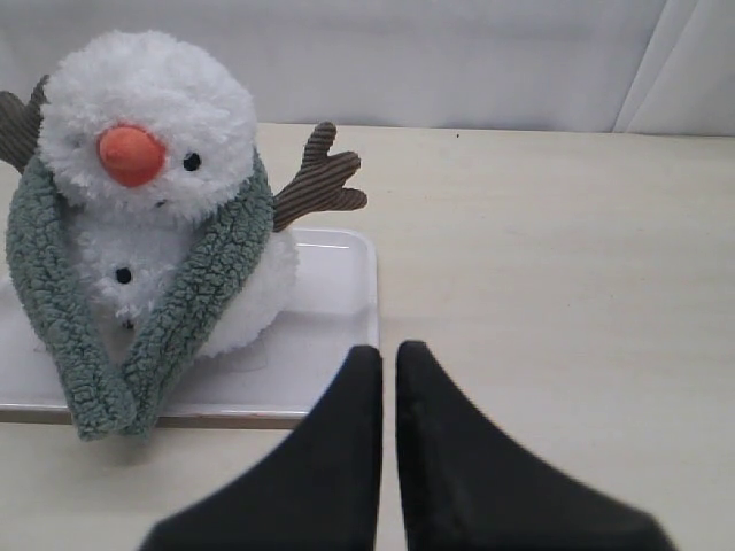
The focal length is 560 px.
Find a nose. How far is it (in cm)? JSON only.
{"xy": [131, 155], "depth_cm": 25.8}
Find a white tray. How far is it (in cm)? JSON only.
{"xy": [267, 385], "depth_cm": 34.9}
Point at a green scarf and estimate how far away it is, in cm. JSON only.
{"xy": [110, 398], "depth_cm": 25.9}
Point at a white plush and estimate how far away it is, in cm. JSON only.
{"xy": [149, 80], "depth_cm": 26.4}
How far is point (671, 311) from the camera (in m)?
0.43
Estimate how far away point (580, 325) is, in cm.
41.4
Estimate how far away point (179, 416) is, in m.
0.33
